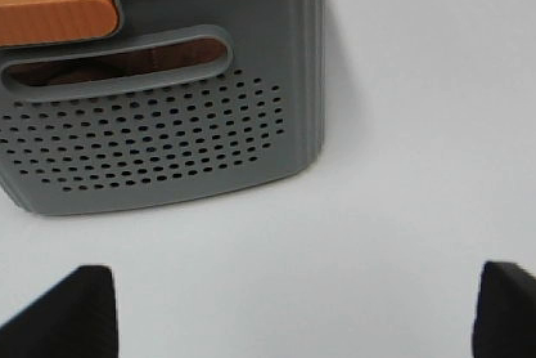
With respect to the orange handle, the fingertips show up on the right side of the frame.
best vertical move in the frame to get away from the orange handle: down
